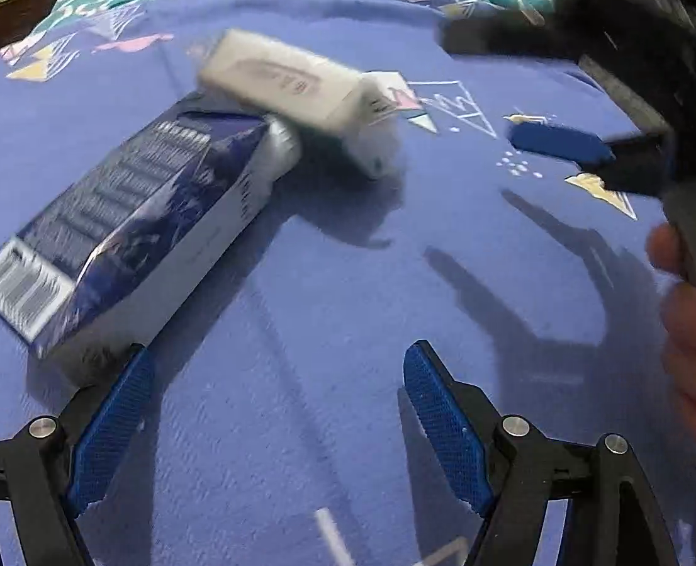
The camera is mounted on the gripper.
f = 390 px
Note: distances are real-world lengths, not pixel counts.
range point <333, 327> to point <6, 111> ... 30.5 cm
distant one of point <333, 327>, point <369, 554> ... point <333, 327>
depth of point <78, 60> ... 26.2 cm
